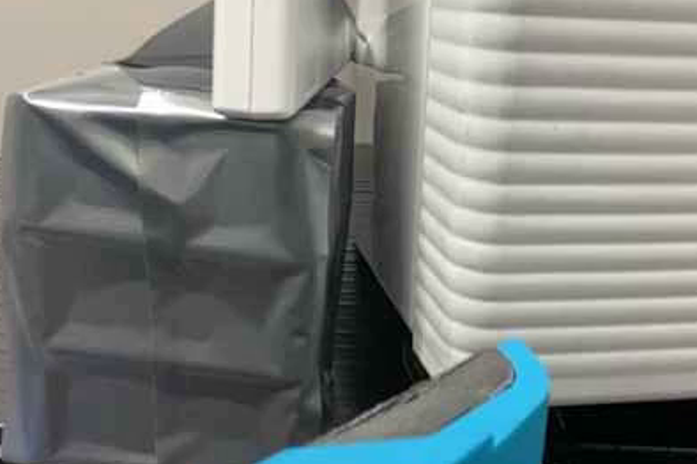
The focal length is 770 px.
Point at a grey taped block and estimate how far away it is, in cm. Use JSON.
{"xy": [167, 282], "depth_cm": 21.1}
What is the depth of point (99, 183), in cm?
20.1
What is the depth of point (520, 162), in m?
0.184
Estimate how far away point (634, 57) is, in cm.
17.9
